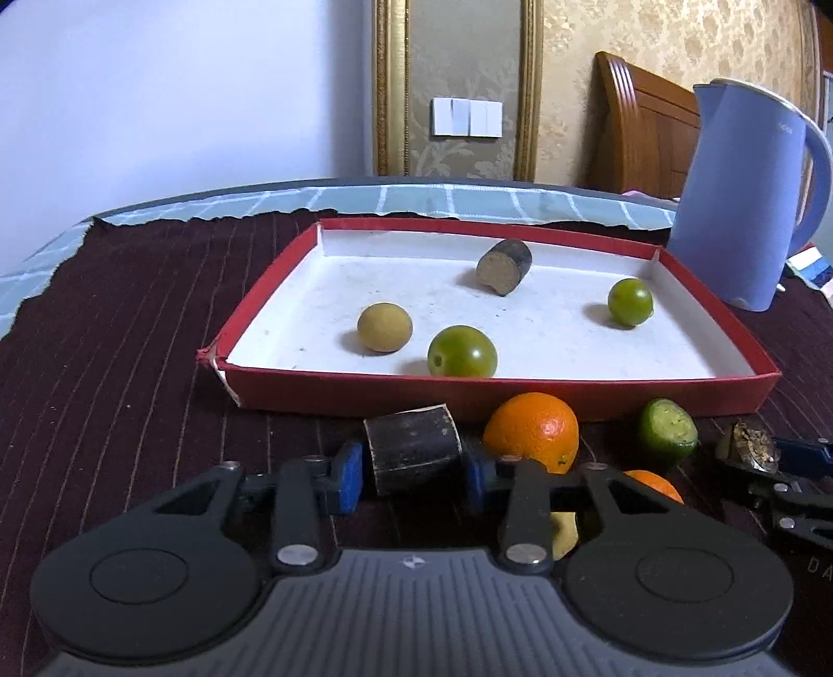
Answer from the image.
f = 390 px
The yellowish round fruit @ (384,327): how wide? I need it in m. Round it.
My estimate is 0.03 metres.

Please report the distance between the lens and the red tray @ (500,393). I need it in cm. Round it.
Depth: 16 centimetres.

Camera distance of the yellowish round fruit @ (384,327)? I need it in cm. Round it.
Around 21 centimetres.

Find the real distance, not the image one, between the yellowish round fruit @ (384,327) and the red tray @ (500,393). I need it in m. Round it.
It comes to 0.08 metres.

